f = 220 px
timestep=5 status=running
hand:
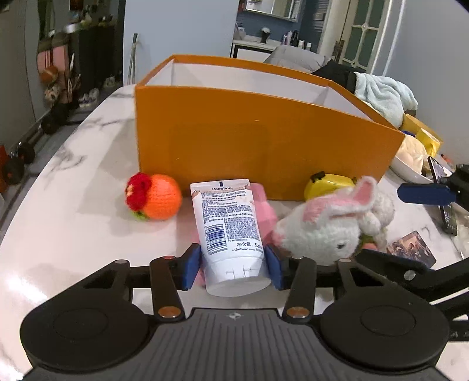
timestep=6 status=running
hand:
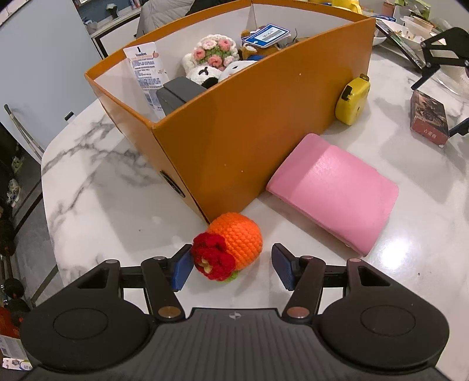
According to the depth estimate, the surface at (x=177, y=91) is 0.170 metres from the camera.
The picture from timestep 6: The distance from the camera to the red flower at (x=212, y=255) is 0.128 metres.
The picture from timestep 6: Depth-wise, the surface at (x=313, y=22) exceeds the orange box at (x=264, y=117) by 0.095 metres.
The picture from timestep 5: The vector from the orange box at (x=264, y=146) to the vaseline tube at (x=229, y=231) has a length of 0.091 metres.
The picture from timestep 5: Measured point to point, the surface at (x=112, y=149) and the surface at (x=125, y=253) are 0.175 metres apart.
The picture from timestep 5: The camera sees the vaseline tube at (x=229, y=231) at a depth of 0.145 metres.
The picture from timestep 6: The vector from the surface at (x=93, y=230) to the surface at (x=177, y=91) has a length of 0.175 metres.
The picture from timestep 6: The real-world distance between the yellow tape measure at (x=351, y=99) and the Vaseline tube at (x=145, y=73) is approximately 0.232 metres.
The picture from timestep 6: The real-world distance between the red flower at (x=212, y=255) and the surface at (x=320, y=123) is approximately 0.161 metres.
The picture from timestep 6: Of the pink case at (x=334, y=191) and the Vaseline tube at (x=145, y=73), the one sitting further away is the Vaseline tube.
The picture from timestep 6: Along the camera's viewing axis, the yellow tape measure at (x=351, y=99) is 0.181 metres out.
